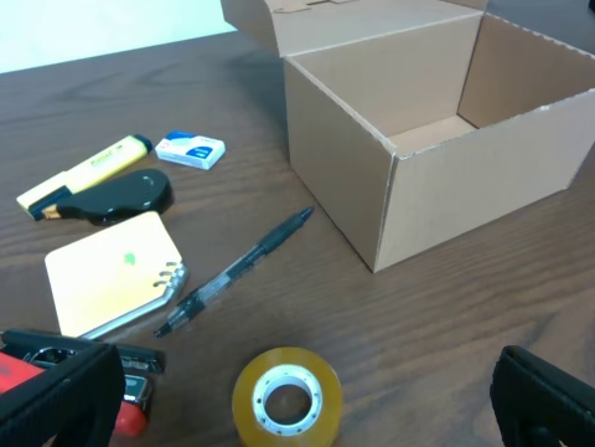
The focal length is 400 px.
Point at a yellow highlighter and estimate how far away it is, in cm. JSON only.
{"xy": [76, 179], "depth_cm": 33.1}
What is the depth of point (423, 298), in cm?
26.2
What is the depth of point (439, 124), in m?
0.40
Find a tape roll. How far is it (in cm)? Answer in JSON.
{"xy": [283, 366], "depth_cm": 21.4}
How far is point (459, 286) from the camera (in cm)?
26.8
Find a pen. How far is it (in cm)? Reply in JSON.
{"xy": [192, 304], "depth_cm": 25.3}
